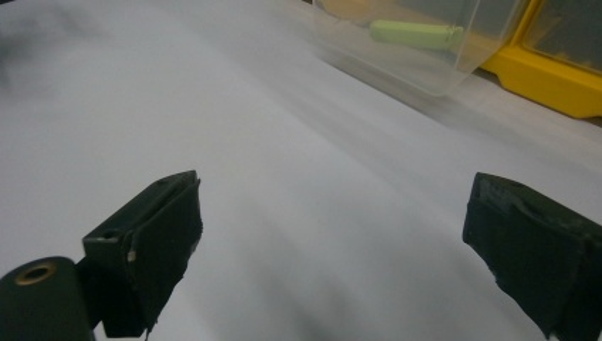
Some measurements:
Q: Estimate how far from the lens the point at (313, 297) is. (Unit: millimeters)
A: That's 145 mm.
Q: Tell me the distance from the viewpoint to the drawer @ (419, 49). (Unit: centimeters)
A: Estimated at 17.9 cm.
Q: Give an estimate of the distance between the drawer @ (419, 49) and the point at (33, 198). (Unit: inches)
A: Looks like 10.1 in.
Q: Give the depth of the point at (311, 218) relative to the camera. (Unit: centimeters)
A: That's 17.2 cm.
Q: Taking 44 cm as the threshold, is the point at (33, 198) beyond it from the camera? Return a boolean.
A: false
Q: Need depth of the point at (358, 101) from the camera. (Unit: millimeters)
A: Roughly 232 mm.
